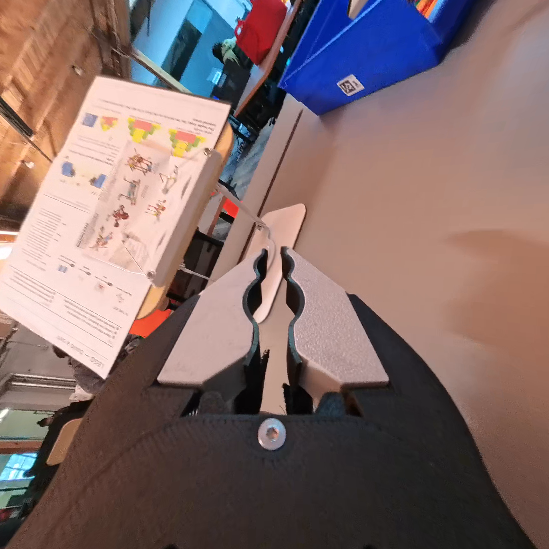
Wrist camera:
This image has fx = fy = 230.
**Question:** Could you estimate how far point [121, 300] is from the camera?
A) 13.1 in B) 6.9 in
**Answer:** A

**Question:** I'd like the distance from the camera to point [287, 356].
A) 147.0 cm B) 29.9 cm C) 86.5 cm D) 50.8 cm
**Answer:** B

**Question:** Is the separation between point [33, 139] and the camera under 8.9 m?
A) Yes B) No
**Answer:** A

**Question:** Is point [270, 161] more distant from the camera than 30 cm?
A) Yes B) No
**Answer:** A

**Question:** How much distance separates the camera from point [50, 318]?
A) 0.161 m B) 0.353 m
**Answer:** B

